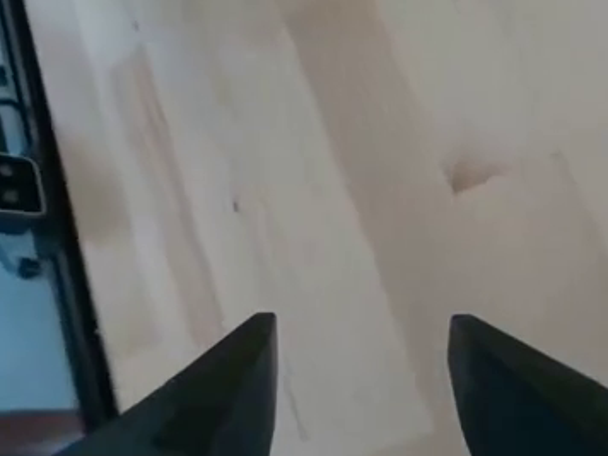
(1) Which is the more distant of the spot at pixel (545, 419) and the spot at pixel (69, 116)?
Solution: the spot at pixel (69, 116)
(2) camera to the spot at pixel (596, 169) distance pls
Solution: 22.3 cm
(3) Q: distance between the spot at pixel (545, 419) and the spot at pixel (489, 280)?
Solution: 17.8 cm
(4) How far off is the spot at pixel (489, 280) from whoever took this picture?
Solution: 23.9 cm
(5) What depth would a depth sensor at the camera report for the spot at pixel (603, 258)?
Solution: 21.8 cm
